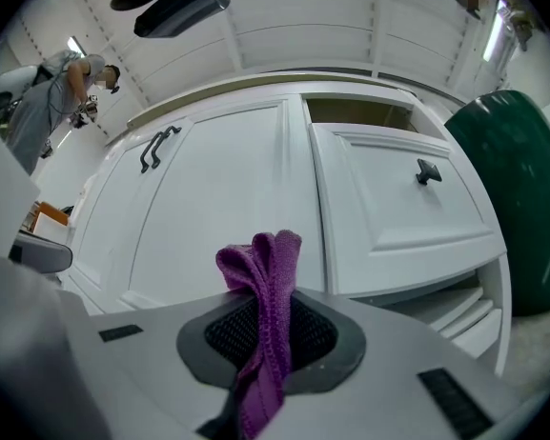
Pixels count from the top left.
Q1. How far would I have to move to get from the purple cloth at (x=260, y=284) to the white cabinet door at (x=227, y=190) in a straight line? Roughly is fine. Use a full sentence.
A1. Between the purple cloth at (x=260, y=284) and the white cabinet door at (x=227, y=190), the distance is 123 mm.

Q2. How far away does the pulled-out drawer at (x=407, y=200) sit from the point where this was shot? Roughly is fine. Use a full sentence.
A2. From the lens, the pulled-out drawer at (x=407, y=200) is about 123 mm away.

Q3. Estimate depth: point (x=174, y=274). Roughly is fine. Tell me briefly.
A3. The picture puts point (x=174, y=274) at a depth of 134 mm.

